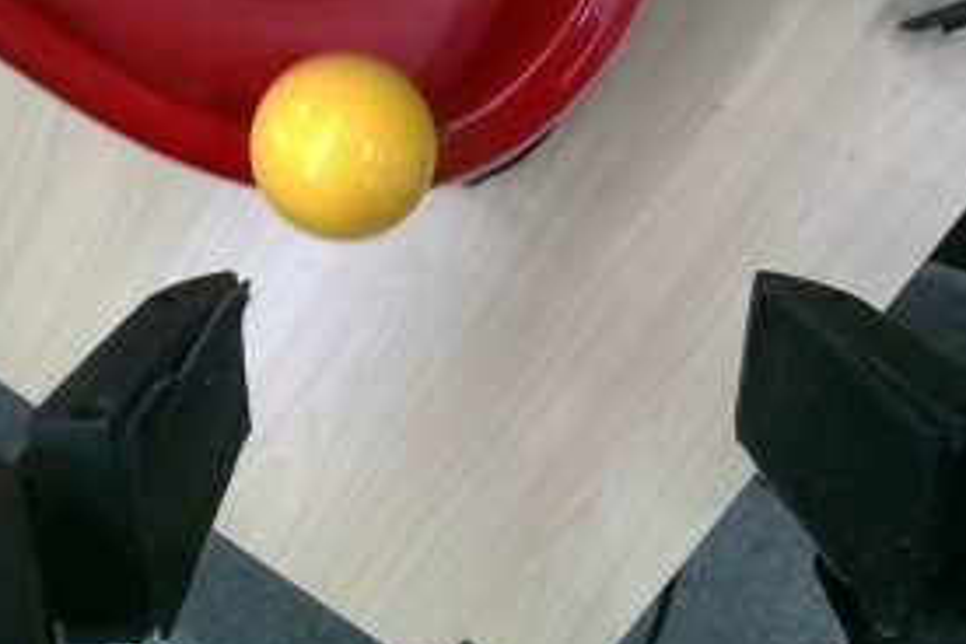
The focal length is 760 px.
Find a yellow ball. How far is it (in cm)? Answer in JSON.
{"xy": [344, 148], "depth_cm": 11.6}
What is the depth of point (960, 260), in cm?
61.0
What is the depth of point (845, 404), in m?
0.078
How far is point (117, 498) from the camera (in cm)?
6.7
